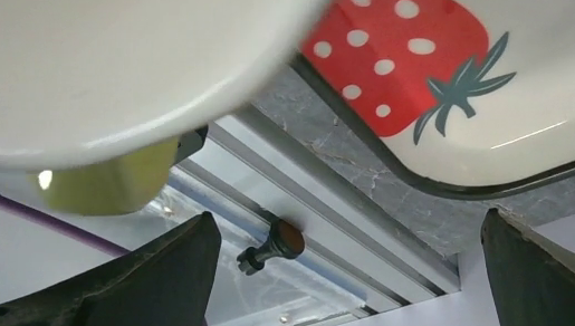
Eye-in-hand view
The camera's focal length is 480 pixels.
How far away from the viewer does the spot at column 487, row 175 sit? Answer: approx. 208 millimeters
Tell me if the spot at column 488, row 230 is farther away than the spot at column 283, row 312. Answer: nope
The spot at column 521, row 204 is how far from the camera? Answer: approx. 244 millimeters
